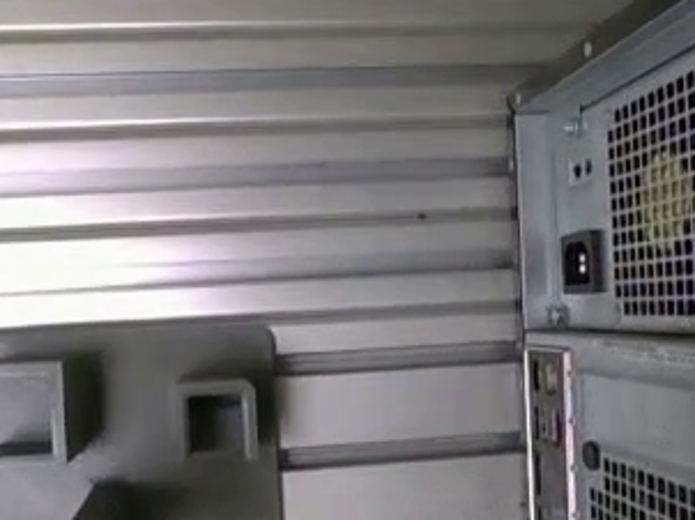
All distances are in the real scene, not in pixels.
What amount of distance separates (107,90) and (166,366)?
115mm

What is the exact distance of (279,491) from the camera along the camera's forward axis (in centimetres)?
37.0

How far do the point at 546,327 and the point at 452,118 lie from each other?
0.10 metres

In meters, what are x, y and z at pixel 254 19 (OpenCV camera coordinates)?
(-0.039, -0.099, 0.382)

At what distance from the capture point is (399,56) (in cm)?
39.0

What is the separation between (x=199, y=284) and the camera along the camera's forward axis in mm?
373

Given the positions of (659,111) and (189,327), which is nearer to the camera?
(659,111)

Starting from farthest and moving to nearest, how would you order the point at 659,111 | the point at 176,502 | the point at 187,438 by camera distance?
the point at 176,502, the point at 187,438, the point at 659,111

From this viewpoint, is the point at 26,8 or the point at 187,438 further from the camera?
the point at 26,8

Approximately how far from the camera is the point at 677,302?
283mm

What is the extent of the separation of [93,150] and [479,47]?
168 millimetres

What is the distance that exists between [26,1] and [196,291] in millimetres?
135

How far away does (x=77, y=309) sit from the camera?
14.39 inches

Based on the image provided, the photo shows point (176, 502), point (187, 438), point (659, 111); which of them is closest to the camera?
point (659, 111)

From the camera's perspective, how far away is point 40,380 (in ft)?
1.16

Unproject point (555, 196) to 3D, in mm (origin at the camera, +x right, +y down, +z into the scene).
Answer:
(84, -25, 375)

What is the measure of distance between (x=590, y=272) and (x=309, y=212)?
11.6 cm

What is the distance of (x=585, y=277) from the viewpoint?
350 mm

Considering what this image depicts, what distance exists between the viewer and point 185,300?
1.220 feet

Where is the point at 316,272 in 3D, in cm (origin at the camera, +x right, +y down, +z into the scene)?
(-1.3, 0.6, 38.1)

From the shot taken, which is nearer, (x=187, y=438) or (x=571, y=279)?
(x=187, y=438)

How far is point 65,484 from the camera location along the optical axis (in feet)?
1.16

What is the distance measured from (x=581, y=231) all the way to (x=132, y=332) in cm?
18.1
